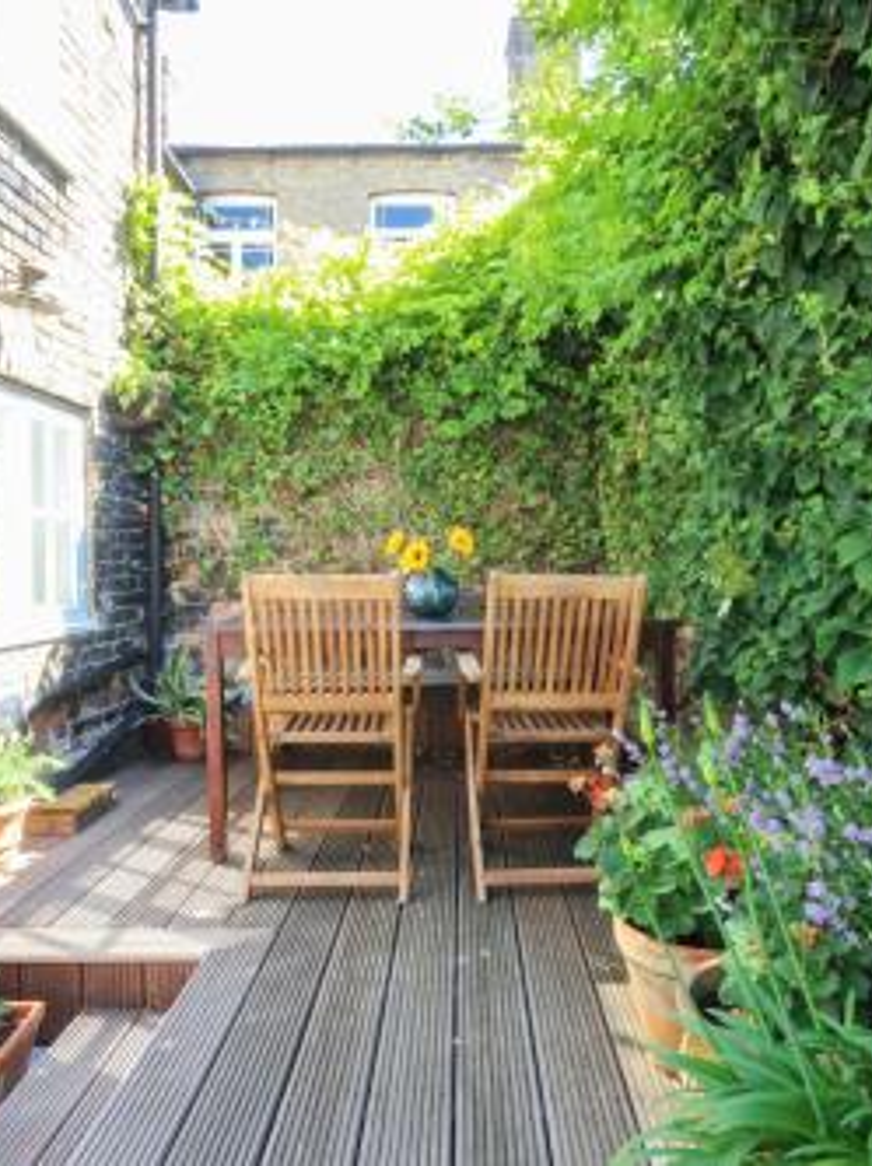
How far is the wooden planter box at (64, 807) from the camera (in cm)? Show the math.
Edge pixels: (23, 831), (115, 792)
Physical size: about 39.7 cm
Size in pixels = sqrt((115 - 23)^2 + (831 - 792)^2) = 100 px
Focal length: about 950 px
Distance from the camera = focal length * physical size / size in pixels = 950 * 39.7 / 100 = 377.1 cm
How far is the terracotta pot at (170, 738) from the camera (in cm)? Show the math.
Edge pixels: (143, 736), (205, 745)
Physical size: about 33.6 cm
Size in pixels = sqrt((205 - 143)^2 + (745 - 736)^2) = 63 px
Distance from the camera = focal length * physical size / size in pixels = 950 * 33.6 / 63 = 506.7 cm
